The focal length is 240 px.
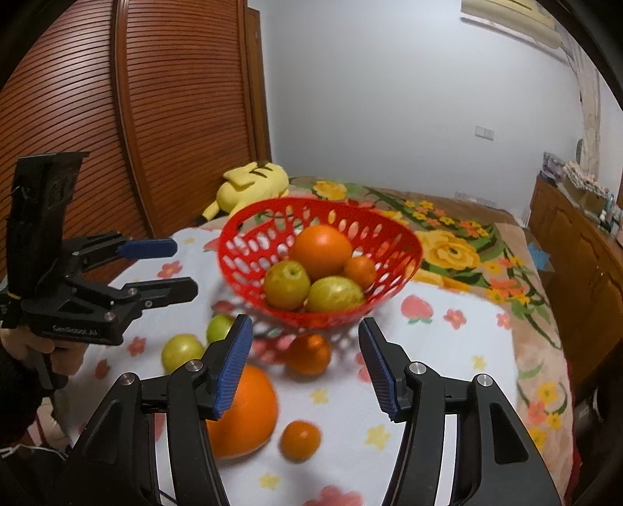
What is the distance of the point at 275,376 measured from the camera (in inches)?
9.33

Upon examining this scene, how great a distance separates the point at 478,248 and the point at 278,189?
98.0cm

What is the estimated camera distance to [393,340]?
0.868 feet

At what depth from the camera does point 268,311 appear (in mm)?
204

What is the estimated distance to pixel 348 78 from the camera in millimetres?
1545

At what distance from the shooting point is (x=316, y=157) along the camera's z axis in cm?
212.7

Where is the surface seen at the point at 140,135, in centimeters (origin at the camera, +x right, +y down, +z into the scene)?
(-57.9, -43.0, 61.7)

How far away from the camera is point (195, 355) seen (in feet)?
0.718

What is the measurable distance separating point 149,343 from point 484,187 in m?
2.266

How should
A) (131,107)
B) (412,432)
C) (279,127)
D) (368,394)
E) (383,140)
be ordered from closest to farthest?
1. (412,432)
2. (368,394)
3. (131,107)
4. (383,140)
5. (279,127)

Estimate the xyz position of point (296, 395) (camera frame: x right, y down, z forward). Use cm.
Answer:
(-0.9, 14.2, 21.8)

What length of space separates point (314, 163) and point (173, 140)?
5.249 feet

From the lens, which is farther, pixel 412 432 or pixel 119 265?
pixel 119 265

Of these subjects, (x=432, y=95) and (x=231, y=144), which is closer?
(x=231, y=144)

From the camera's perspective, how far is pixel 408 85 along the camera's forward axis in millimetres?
1378

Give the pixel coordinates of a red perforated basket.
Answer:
(233, 269)

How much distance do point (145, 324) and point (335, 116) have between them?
6.793ft

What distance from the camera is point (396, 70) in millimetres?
1343

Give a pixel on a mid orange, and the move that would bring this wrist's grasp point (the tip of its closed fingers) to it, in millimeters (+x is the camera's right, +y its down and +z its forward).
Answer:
(309, 352), offset (4, 57, 94)

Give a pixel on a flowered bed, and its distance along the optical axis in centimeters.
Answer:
(447, 249), 84.0 centimeters
